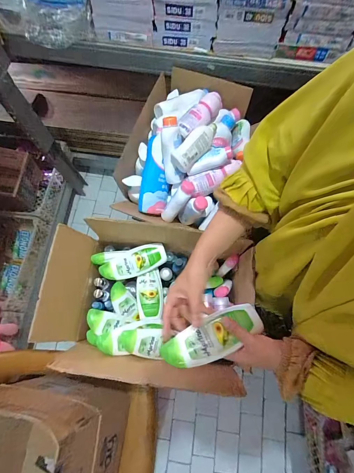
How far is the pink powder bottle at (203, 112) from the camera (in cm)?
66.1
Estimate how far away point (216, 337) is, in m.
0.41
